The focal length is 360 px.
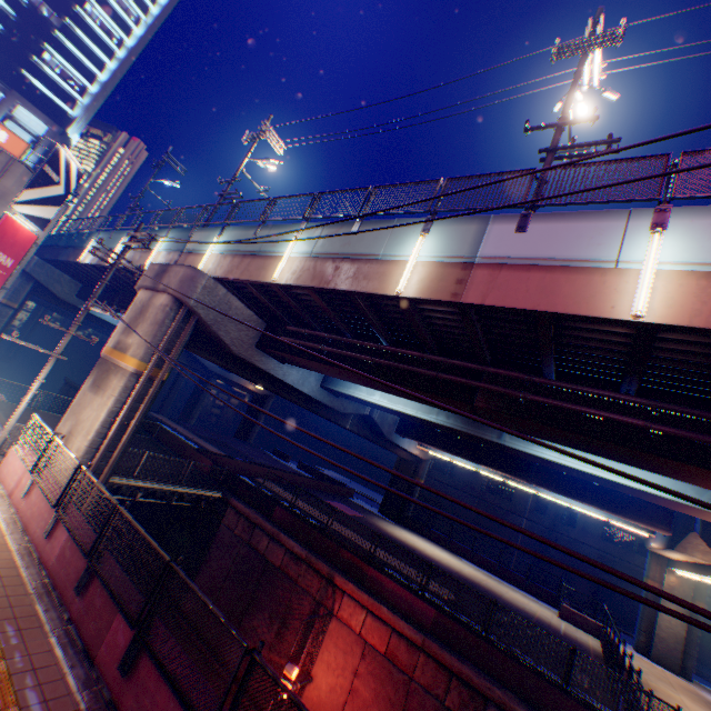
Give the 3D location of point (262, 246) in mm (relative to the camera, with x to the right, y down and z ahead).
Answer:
(-3561, -4201, 13648)

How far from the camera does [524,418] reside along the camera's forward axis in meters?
9.87

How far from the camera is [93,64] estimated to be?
4075 centimetres

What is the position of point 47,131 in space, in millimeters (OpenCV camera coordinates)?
(-33631, -24420, 38781)

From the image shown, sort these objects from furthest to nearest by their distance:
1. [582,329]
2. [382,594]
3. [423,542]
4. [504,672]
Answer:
[423,542], [382,594], [504,672], [582,329]

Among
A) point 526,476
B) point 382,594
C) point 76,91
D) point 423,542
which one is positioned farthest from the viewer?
point 76,91

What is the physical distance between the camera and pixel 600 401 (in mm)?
9164

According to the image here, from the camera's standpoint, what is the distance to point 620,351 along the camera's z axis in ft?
26.5

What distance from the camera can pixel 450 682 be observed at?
12.1 metres

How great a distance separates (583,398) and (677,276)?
12.9 feet

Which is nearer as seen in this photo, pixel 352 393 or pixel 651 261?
pixel 651 261

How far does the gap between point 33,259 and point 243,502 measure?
27946mm

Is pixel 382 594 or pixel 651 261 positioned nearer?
pixel 651 261

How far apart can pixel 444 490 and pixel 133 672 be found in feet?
147

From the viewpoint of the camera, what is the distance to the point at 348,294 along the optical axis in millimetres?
10711

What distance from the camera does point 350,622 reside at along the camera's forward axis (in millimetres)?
14422

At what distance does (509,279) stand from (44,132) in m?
53.2

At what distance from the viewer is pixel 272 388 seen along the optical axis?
20109mm

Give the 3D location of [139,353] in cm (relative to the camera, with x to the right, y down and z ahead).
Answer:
(-822, -6, 1352)

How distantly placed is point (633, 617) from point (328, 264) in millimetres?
47494

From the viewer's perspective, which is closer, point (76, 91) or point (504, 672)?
point (504, 672)

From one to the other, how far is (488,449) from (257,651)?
2358cm

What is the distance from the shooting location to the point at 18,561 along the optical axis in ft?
26.7
